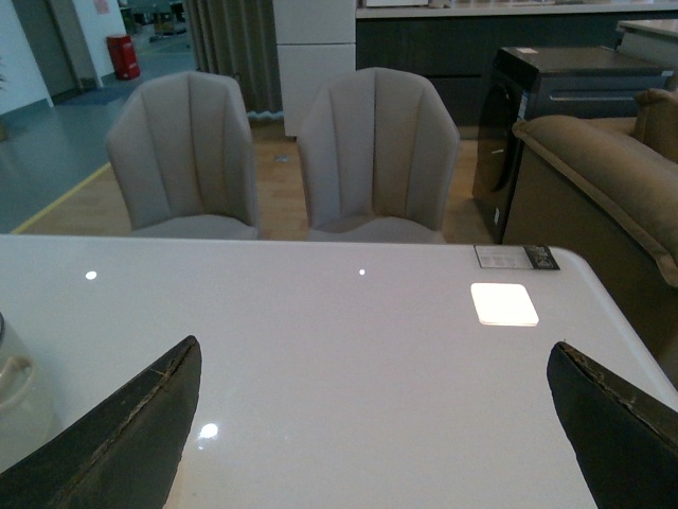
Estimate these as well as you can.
**Question:** Report the depth value at pixel [314, 325]. A rough figure will do.
**Answer:** 633 millimetres

**Question:** Who is nearer to the camera, pixel [177, 417] or pixel [416, 365]?
**Answer:** pixel [177, 417]

**Question:** Is the separation between pixel [466, 278] and the camera under 1400 millimetres? Answer yes or no.
**Answer:** yes

